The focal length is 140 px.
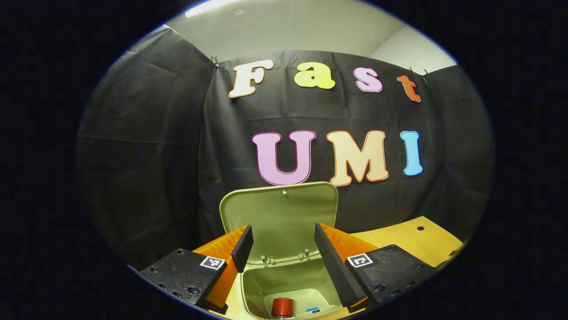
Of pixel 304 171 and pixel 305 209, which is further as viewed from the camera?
pixel 304 171

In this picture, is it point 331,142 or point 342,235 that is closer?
point 342,235

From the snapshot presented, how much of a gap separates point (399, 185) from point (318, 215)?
2.302ft

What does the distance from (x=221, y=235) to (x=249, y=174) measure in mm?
486

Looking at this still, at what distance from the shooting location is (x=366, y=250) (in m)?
0.073

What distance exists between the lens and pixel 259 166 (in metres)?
0.669

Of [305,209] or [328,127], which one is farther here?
[328,127]

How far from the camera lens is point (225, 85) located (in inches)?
26.55

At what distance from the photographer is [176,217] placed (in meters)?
0.448

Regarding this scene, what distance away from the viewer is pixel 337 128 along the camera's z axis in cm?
61.5

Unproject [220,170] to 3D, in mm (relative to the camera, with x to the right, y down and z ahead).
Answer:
(-344, 55, 704)

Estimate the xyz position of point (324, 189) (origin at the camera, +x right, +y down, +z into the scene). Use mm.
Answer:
(59, 46, 191)

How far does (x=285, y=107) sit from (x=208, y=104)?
0.463 metres

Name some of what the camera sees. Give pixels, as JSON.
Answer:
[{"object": "pop can", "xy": [282, 307]}]

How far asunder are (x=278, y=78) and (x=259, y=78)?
0.351 feet

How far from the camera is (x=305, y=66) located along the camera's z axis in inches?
24.48

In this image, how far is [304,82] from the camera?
62.6cm

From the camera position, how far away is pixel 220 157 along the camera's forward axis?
27.51 inches
